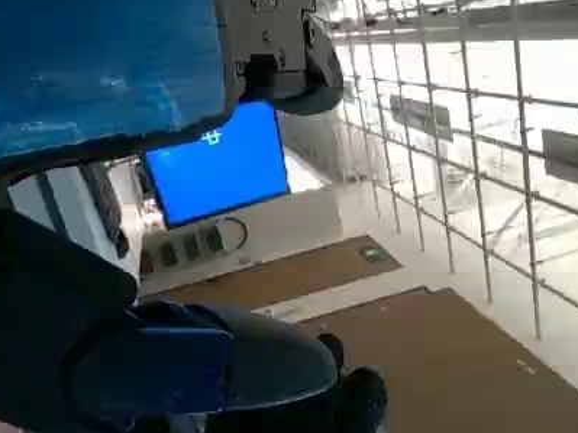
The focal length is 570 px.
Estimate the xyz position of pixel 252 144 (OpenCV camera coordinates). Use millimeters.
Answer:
(-91, -177, 1398)

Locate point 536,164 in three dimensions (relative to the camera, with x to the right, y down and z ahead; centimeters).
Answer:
(147.2, -31.0, 353.5)

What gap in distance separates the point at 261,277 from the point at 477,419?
215.1cm

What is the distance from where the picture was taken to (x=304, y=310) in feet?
12.821

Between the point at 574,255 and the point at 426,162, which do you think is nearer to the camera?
the point at 574,255

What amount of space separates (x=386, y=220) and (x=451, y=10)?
192.0cm

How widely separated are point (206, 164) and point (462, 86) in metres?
3.018

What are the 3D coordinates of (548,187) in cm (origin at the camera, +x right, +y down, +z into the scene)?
(152.6, -17.0, 350.3)

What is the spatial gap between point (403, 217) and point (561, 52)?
2103mm

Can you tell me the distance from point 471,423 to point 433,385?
0.322m

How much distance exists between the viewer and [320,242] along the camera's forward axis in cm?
500.4

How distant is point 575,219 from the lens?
3.370 meters

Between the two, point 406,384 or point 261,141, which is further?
point 406,384

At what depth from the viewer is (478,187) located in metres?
3.996

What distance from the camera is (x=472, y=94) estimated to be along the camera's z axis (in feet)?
12.650

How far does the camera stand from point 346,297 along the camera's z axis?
13.078ft

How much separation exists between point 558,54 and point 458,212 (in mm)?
1498

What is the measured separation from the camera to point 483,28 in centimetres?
361.2

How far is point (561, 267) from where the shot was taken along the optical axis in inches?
139.05

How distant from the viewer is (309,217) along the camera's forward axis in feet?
16.311

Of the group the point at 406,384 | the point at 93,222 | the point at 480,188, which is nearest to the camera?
the point at 93,222

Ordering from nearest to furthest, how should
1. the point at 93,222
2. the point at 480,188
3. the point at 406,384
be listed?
the point at 93,222
the point at 406,384
the point at 480,188

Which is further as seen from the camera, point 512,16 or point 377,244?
point 377,244
